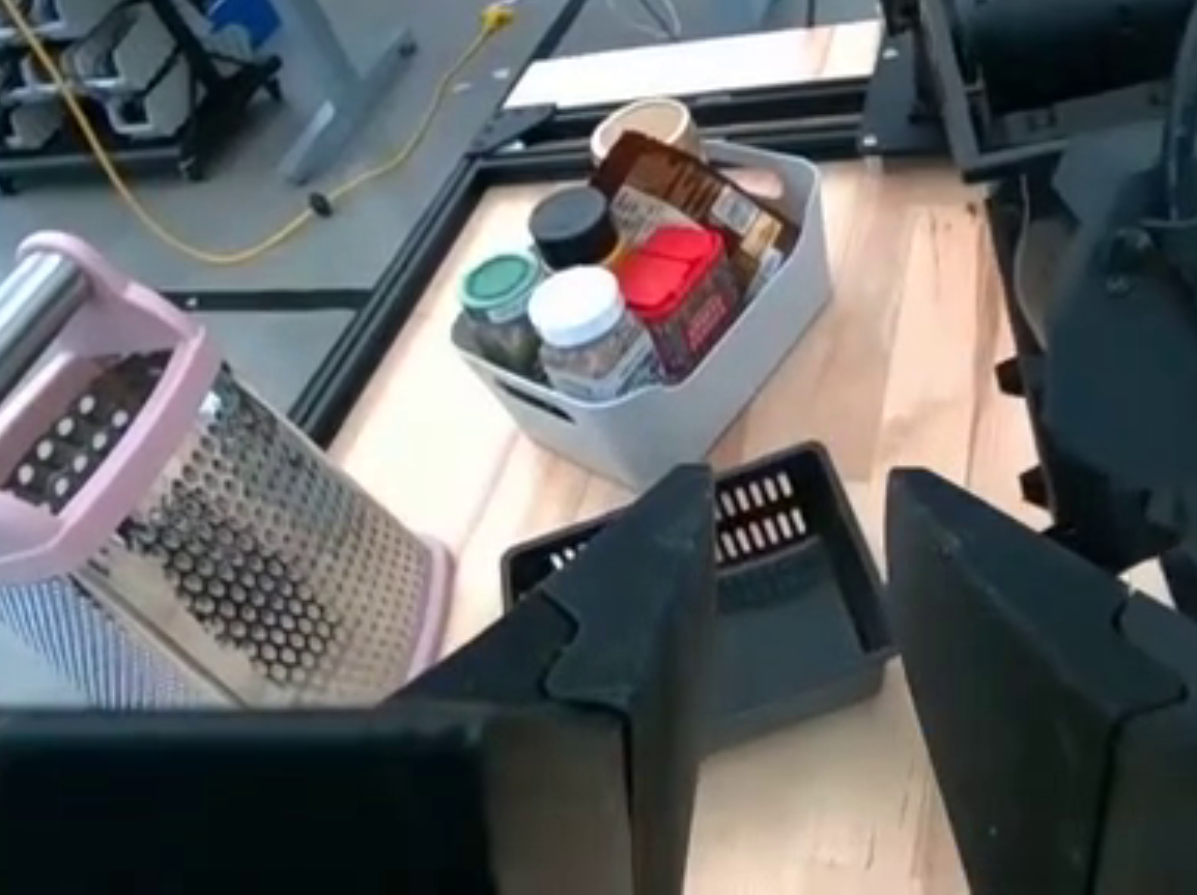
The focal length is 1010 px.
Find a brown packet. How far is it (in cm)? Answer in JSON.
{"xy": [654, 181], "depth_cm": 55.3}
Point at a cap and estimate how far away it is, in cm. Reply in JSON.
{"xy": [576, 299], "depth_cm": 48.4}
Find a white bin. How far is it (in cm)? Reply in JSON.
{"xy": [638, 433], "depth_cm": 49.9}
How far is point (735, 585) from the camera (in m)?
0.475
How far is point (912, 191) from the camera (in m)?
0.651
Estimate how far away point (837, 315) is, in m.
0.589
